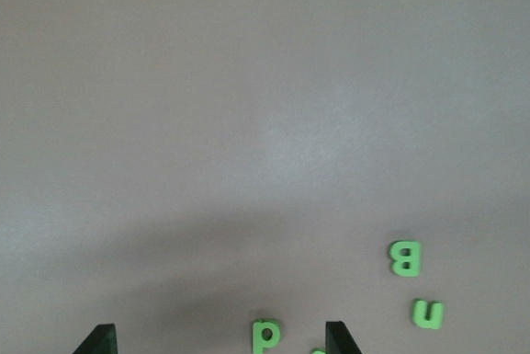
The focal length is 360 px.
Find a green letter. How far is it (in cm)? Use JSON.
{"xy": [405, 252], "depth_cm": 25.0}
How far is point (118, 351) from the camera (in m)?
0.258
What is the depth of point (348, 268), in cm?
25.0
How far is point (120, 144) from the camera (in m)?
0.250
